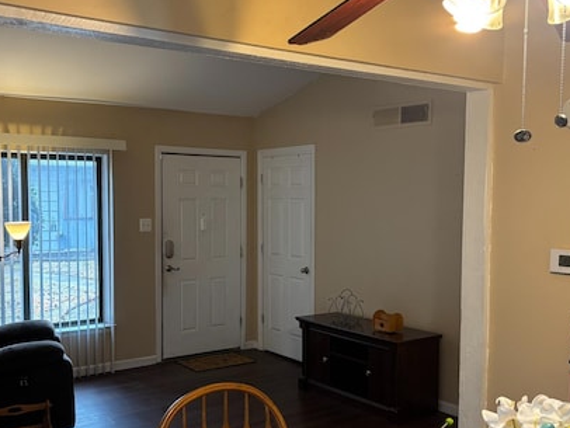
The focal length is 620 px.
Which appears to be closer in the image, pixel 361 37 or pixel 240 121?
pixel 361 37

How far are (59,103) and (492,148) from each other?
144 inches

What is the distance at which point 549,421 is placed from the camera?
1.04 metres

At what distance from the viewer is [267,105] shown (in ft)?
19.6

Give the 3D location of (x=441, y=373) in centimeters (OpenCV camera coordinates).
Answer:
(112, 115, 446)

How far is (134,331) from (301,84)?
8.74 ft

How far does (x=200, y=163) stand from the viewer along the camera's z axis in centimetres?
589

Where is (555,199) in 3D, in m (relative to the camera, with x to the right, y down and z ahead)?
(1.08, -0.05, 2.52)

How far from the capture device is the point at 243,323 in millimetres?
6216

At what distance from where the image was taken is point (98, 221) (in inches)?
210

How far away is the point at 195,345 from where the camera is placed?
5908 millimetres

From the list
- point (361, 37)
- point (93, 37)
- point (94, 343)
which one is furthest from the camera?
point (94, 343)

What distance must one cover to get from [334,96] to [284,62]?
130 inches

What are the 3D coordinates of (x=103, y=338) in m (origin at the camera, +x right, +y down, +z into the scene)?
(-1.56, 1.07, 5.29)

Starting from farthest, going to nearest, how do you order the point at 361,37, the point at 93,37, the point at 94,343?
1. the point at 94,343
2. the point at 361,37
3. the point at 93,37

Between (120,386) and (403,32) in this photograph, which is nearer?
(403,32)

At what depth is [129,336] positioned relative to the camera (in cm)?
549

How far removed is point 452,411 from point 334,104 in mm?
2629

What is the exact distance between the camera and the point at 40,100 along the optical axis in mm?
4991

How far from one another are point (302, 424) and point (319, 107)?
2711 mm

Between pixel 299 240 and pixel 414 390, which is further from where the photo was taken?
pixel 299 240

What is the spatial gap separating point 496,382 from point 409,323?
1999 millimetres

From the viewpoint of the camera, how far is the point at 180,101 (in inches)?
219
